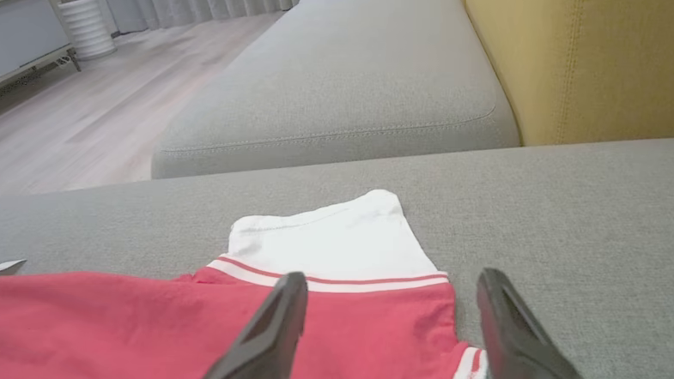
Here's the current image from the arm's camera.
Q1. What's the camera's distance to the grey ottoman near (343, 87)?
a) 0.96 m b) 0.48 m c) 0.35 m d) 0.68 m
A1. d

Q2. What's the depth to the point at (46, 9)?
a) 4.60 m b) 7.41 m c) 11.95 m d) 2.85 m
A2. d

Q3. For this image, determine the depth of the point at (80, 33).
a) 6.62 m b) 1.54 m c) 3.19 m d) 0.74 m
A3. c

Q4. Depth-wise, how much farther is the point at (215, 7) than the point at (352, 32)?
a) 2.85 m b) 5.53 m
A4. a

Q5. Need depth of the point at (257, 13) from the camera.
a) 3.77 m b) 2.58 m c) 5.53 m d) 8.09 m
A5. a

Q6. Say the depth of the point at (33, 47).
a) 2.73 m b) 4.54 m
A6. a

